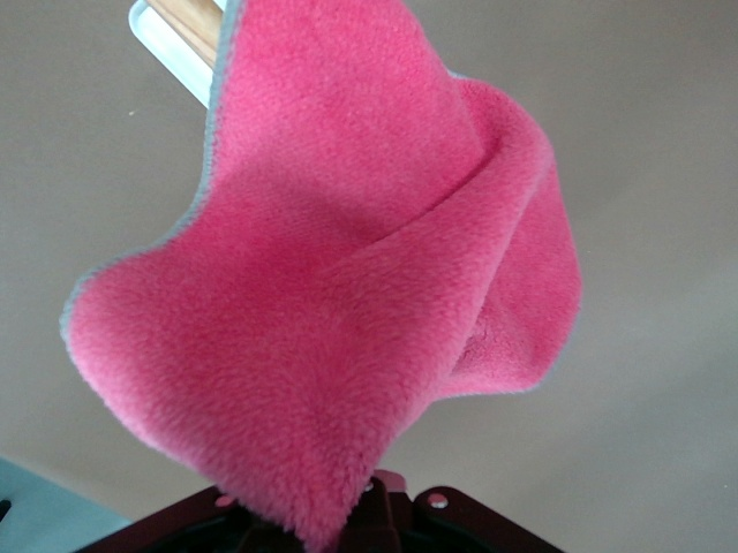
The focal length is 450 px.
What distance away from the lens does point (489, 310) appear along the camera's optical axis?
0.596ft

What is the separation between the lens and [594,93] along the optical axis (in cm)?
28.4

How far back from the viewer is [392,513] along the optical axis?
10.7 cm

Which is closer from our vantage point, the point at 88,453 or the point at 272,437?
the point at 272,437

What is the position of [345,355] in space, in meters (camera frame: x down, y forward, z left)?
(0.020, 0.122, 0.007)

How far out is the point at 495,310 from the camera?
183 millimetres

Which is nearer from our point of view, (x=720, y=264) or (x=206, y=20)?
(x=206, y=20)

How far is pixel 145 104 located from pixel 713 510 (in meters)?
0.675

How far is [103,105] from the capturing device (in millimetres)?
243

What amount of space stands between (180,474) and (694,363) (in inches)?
17.98

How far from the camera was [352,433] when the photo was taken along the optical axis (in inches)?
4.33

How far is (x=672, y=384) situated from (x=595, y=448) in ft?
0.305

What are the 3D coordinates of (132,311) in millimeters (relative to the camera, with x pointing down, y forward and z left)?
(8, 111, 60)

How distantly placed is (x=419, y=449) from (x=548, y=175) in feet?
0.911

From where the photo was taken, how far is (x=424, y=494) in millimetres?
113

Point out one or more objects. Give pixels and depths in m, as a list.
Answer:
- rack (173,24): 0.198 m
- towel (346,264): 0.140 m

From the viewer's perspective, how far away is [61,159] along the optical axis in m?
0.251

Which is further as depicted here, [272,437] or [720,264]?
[720,264]
